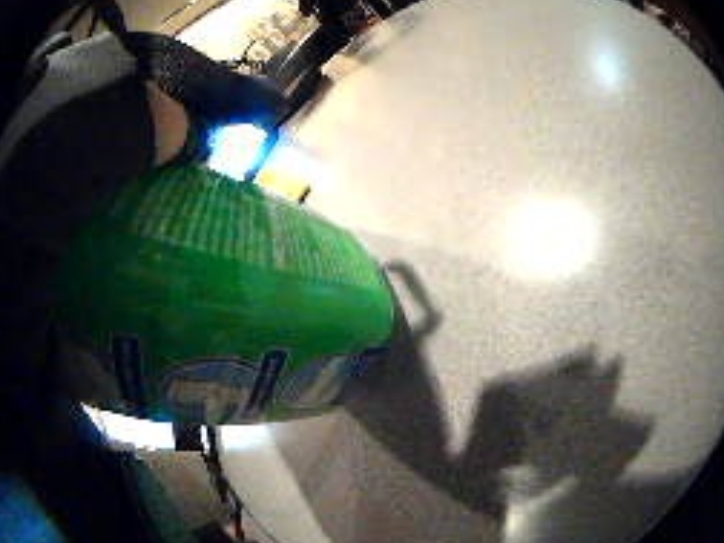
How far off is the spot at pixel (349,395) from whoever took this picture? -> About 96 mm
Tell me how far into the scene the spot at pixel (435,426) sits, measured from the camera. -> About 66 mm
Compute the depth of the spot at pixel (463,251) in camera coordinates. -> About 74 mm
From where this photo was taken, how far away is the spot at pixel (415,377)? -> About 77 mm
Measure the straight-line distance from the spot at pixel (435,228) to the spot at pixel (495,133). -> About 51 mm
Please give distance of the spot at pixel (435,426) from the spot at pixel (463,251). -> About 65 mm
